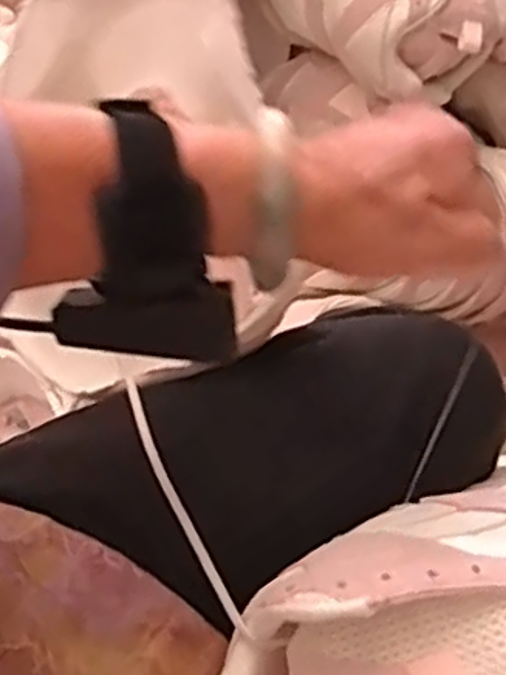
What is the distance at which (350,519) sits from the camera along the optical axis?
37.5 centimetres

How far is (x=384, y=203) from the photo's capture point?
0.998 ft

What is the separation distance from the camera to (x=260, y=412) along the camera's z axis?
39.6 cm

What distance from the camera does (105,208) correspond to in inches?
11.46

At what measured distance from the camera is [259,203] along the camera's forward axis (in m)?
0.300

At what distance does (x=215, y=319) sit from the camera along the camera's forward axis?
0.340m

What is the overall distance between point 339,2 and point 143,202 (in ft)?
1.539

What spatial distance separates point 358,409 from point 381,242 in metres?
0.106

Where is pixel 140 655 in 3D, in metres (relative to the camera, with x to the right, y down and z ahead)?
(-0.045, 0.129, 0.348)

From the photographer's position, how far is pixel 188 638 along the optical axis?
14.21 inches

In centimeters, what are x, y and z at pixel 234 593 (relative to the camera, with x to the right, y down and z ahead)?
(-0.8, 10.8, 36.2)

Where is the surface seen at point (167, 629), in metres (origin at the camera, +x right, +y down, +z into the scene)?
(-0.035, 0.122, 0.359)

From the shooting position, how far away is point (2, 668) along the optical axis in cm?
32.8

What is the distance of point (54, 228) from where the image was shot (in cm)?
29.2
